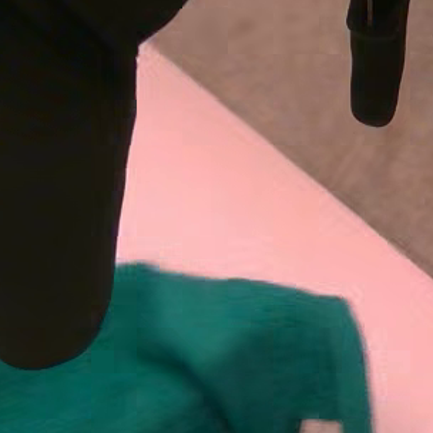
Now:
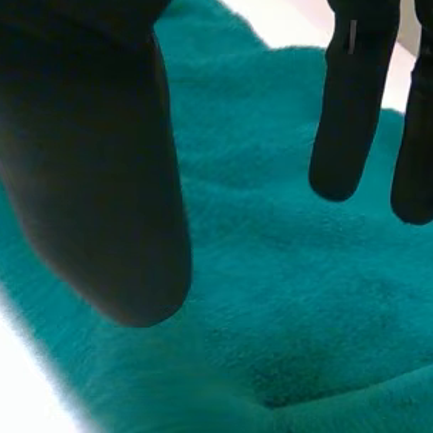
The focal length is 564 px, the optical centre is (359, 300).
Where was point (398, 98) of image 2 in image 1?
[193, 151]
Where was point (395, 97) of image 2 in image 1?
[190, 150]
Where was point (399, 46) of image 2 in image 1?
[205, 90]
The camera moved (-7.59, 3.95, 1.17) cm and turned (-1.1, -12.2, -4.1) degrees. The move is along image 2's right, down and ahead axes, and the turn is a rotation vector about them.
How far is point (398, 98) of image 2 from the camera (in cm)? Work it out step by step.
Same point in image 1: (193, 151)
Lens distortion: small
Without the rotation = (193, 151) rotated by (1.1, 12.2, 4.1) degrees = (328, 138)
Shift in x = 328 - 398 = -70 px
Pixels from centre = 328 - 359 = -31 px
Depth = (focal length * move right - pixels from centre * move ahead) / shift = (564 * (-7.59) - (-31) * 1.17) / (-70) = (-4280.76 - (-36.27)) / (-70) = -4244.49 / (-70) = 60.6 cm
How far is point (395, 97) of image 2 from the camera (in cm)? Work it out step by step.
Same point in image 1: (190, 150)
Lens distortion: small
Without the rotation = (190, 150) rotated by (1.1, 12.2, 4.1) degrees = (325, 137)
Shift in x = 325 - 395 = -70 px
Pixels from centre = 325 - 359 = -34 px
Depth = (focal length * move right - pixels from centre * move ahead) / shift = (564 * (-7.59) - (-34) * 1.17) / (-70) = (-4280.76 - (-39.78)) / (-70) = -4240.98 / (-70) = 60.6 cm
